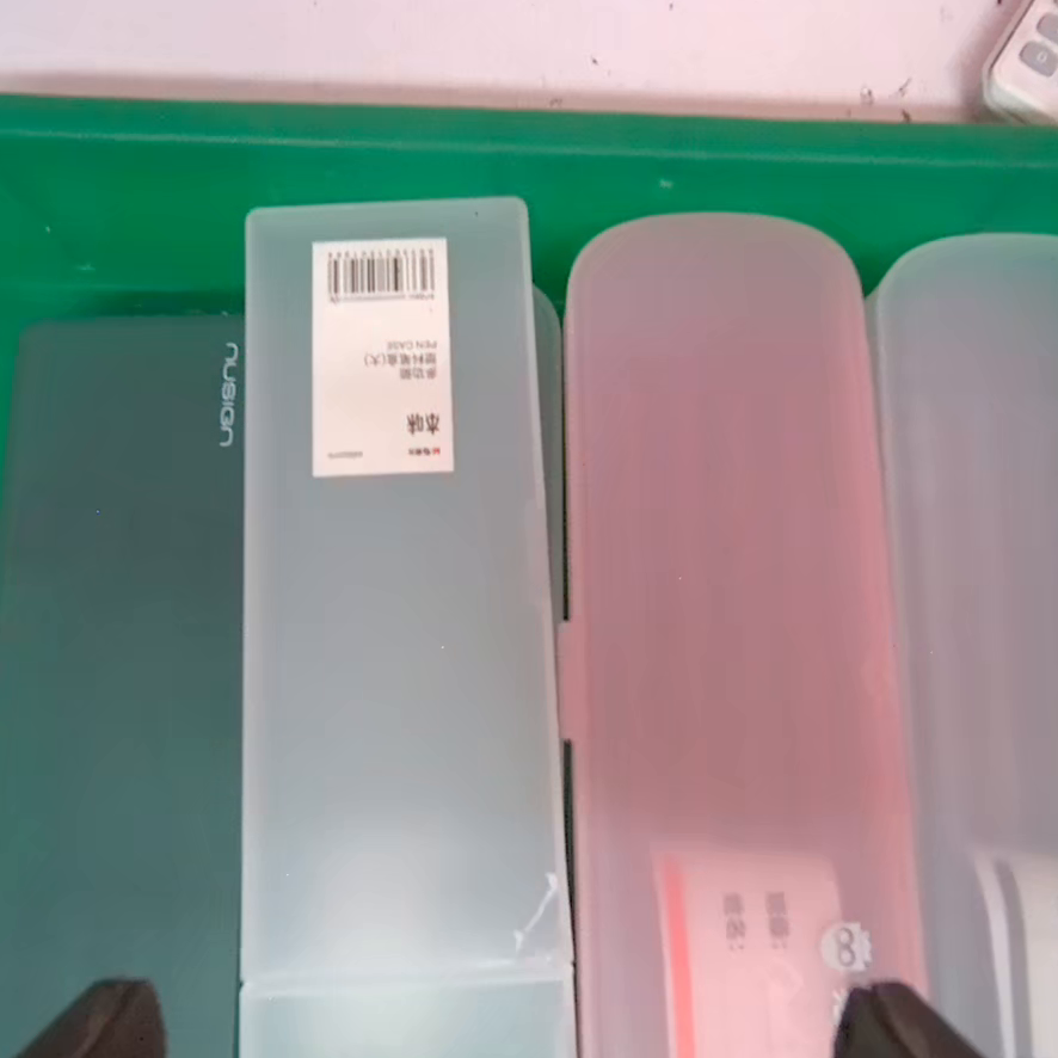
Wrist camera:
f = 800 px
Prompt: The pink case near (733,712) is where the barcode label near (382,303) has to end up. Which way does it move, left or right?
Response: right

Prompt: Is a gripper opening of 1 cm too small to fit around the barcode label? True or false?
Response: True

Prompt: To reach the barcode label in this image, which way should the pink case near (733,712) go vertically?
Response: up

